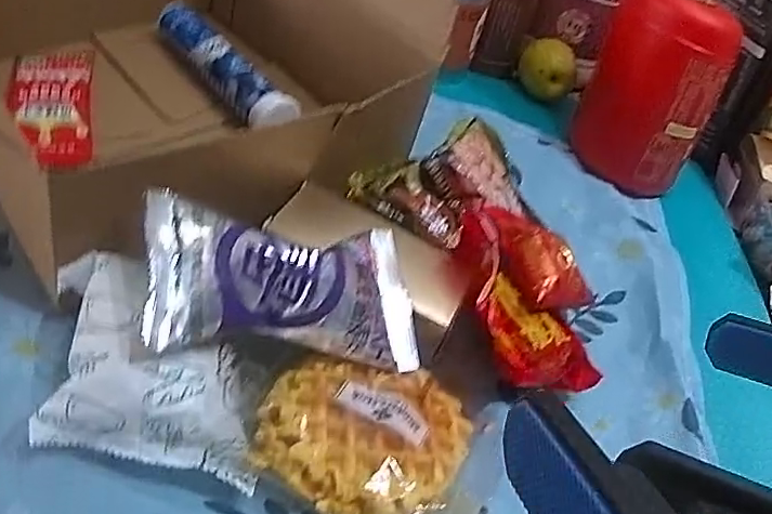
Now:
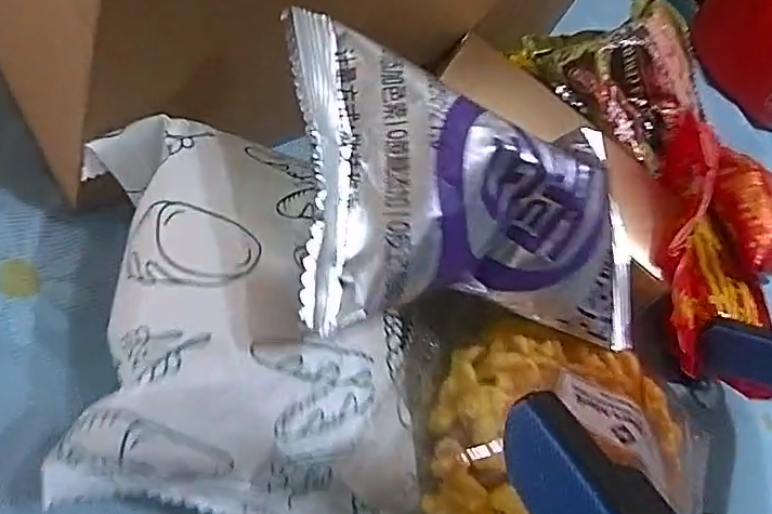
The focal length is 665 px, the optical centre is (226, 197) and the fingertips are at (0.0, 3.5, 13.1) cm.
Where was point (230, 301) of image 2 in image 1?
[120, 339]
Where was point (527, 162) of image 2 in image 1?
[269, 256]
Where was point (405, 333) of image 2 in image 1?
[236, 361]
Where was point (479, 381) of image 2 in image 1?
[288, 388]
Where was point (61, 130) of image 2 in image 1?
[46, 269]
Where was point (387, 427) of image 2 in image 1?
[215, 407]
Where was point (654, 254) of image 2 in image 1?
[461, 307]
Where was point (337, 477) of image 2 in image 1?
[185, 433]
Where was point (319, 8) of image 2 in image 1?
[173, 187]
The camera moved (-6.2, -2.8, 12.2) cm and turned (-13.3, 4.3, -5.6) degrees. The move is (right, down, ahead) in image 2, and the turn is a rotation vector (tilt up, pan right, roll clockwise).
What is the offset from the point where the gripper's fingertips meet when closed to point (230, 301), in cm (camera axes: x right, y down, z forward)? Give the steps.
Match in image 1: (120, 339)
Lens distortion: small
Without the rotation = (120, 339) rotated by (13.3, -4.3, 5.6) degrees = (65, 170)
Shift in x = 65 − 230 = -165 px
Pixels from centre = 65 − 226 = -161 px
Depth = (focal length × move right − pixels from centre × move ahead) ÷ shift = (665 × (-6.2) − (-161) × 12.2) ÷ (-165) = (-4123 − (-1964.2)) ÷ (-165) = -2158.8 ÷ (-165) = 13.1 cm
Right of the camera = (x − centre x) × depth ÷ focal length = (230 − 226) × 13.1 ÷ 665 = 0.1 cm
Down from the camera = (y − centre y) × depth ÷ focal length = (301 − 197) × 13.1 ÷ 665 = 2.0 cm
From the fingertips = (right, down, depth) − fingertips = (0.1, 2.0, 13.1) − (0.0, 3.5, 13.1) = (0.1, -1.5, 0.0) cm
Is that point where the fingertips would close? maybe
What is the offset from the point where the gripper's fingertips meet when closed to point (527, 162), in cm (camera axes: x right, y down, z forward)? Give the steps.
Match in image 1: (269, 256)
Lens distortion: too large to triangulate
Depth ≈ 12.4 cm
Right of the camera ≈ 6.1 cm
Down from the camera ≈ -0.7 cm
From the fingertips = (right, down, depth) − fingertips = (6.1, -0.7, 12.4) − (0.0, 3.5, 13.1) = (6.1, -4.2, -0.7) cm
Is that point where the fingertips would close? no
